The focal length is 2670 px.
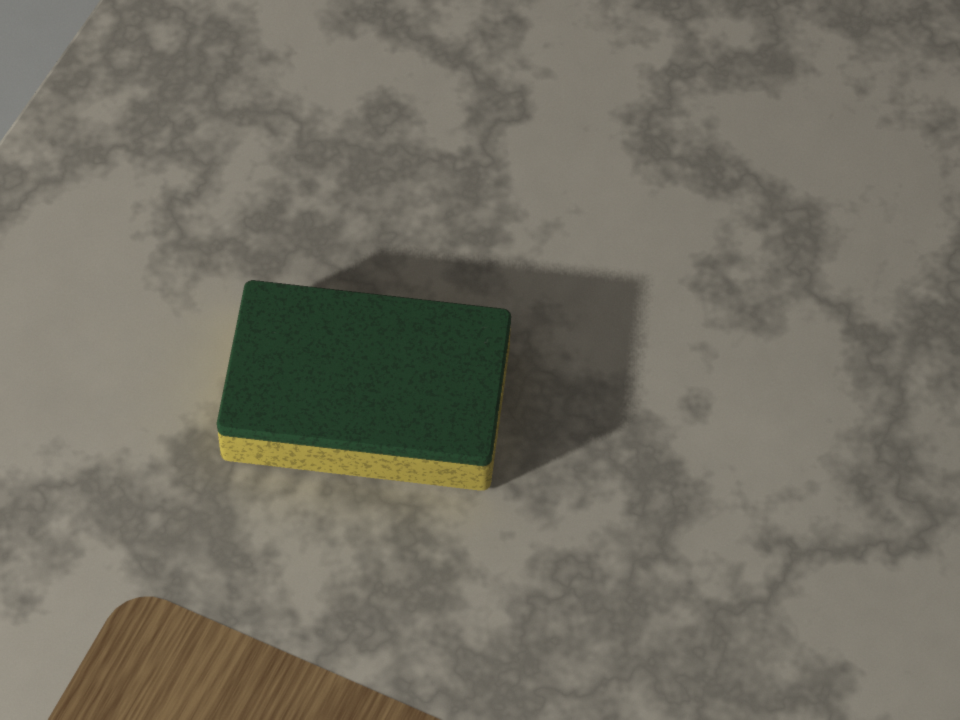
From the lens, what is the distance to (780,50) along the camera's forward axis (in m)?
1.075

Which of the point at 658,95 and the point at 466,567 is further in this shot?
the point at 658,95

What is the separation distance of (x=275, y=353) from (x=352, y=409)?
0.120ft

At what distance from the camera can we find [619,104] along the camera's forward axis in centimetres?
106.0

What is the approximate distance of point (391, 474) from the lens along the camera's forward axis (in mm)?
965

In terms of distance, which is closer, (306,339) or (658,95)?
(306,339)

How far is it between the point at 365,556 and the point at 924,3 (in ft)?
1.107

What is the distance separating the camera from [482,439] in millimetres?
951

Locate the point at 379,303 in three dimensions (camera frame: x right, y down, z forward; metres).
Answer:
(-0.037, -0.021, 0.980)

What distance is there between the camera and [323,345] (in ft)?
3.182

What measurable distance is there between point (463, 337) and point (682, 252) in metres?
0.104

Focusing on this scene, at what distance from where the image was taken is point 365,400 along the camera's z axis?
95.8cm

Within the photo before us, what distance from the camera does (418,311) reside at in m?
0.978

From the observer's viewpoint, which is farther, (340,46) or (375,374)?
(340,46)

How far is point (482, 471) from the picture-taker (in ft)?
3.131

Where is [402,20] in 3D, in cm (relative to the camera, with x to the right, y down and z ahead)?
(-3.1, -13.7, 108.0)

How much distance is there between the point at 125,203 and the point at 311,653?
205mm
